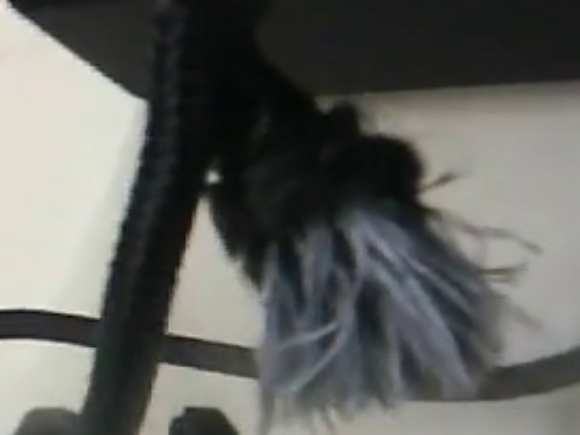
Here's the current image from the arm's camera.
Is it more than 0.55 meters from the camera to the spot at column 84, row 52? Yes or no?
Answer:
no
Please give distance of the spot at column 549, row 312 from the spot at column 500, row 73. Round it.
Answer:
~0.05 meters
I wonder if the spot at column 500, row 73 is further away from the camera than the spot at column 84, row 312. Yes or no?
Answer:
no
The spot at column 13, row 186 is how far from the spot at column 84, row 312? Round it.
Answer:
~0.05 meters
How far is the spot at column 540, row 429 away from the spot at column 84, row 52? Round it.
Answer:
~0.13 meters
